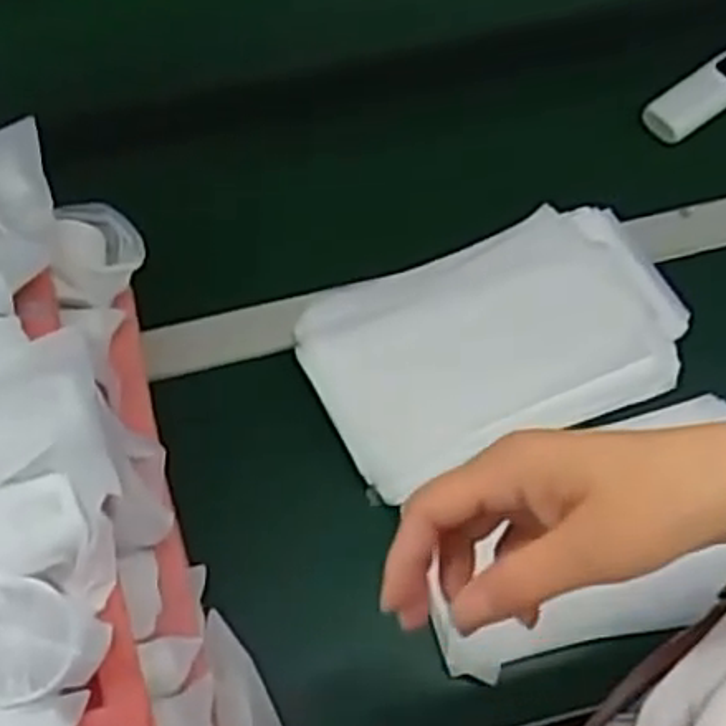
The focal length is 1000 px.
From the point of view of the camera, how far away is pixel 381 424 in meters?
0.71

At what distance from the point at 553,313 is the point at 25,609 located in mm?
462

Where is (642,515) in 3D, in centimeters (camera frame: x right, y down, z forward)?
(9.6, 5.3, 36.3)

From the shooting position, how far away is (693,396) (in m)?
0.76

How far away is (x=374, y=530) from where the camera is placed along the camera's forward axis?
69.0 cm

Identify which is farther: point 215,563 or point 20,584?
point 215,563

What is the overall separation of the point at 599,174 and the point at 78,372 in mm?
536

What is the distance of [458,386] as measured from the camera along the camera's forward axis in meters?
0.72

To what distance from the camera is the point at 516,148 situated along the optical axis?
865 millimetres

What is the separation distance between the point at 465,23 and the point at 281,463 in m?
0.63

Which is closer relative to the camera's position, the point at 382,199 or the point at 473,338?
the point at 473,338

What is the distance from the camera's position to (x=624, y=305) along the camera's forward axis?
2.537 feet

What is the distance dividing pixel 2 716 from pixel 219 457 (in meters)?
0.30

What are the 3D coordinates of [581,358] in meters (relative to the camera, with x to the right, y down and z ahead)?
(0.154, -0.003, 0.740)

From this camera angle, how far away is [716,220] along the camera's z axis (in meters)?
0.84

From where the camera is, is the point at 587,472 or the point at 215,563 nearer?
the point at 587,472

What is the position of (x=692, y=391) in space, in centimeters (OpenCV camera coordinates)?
(23.4, 2.0, 75.8)

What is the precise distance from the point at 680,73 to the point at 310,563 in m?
0.54

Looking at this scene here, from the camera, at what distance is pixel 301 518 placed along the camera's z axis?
0.69 meters

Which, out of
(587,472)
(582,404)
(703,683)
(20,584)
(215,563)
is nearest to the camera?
(587,472)

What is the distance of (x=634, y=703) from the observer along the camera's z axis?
501 millimetres

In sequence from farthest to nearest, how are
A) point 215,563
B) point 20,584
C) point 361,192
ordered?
point 361,192 > point 215,563 > point 20,584

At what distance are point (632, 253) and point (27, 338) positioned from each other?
489 millimetres
